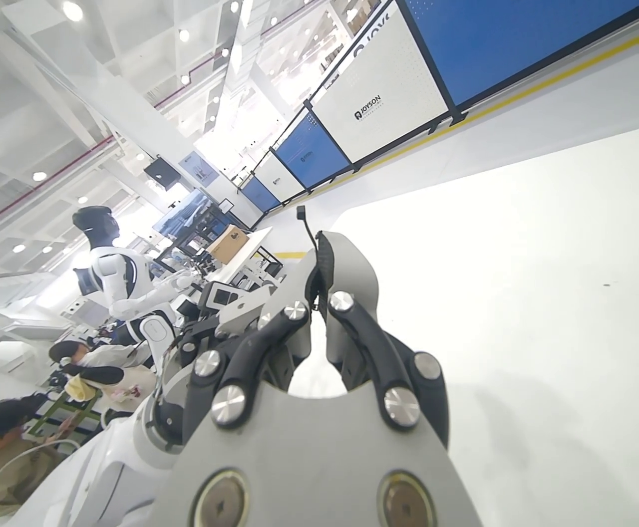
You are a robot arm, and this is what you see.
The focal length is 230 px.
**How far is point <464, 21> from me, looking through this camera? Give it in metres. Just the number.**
1.618

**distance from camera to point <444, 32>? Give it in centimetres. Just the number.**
171.7

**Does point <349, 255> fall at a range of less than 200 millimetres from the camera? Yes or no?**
yes

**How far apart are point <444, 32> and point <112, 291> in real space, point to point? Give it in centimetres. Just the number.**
273.3

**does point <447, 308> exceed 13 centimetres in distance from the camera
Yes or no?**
yes

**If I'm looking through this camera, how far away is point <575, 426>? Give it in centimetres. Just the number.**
15.4

